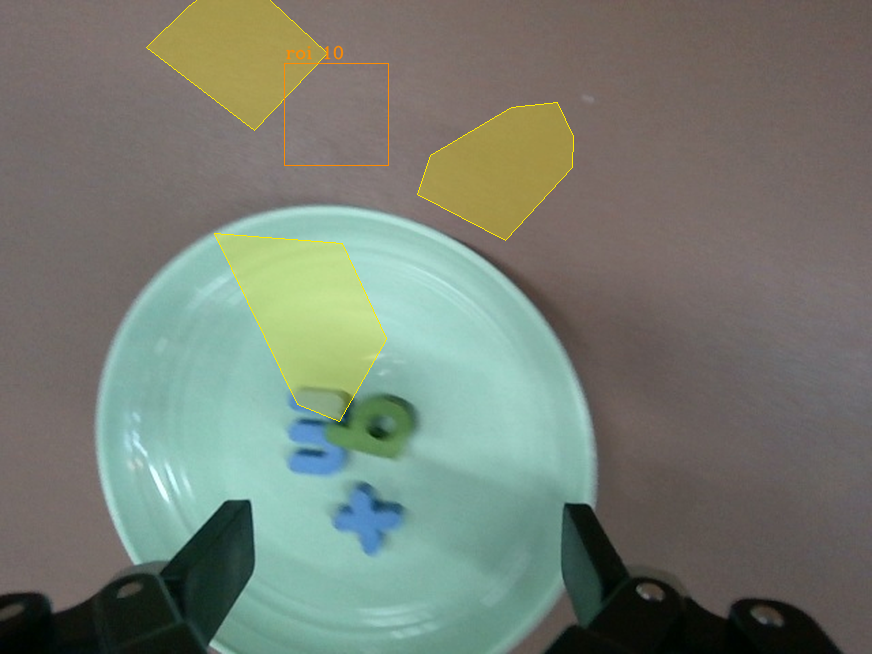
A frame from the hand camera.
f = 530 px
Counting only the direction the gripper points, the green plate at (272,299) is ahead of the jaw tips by 0.063 metres.
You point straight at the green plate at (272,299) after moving 0.060 metres left and 0.071 metres up.
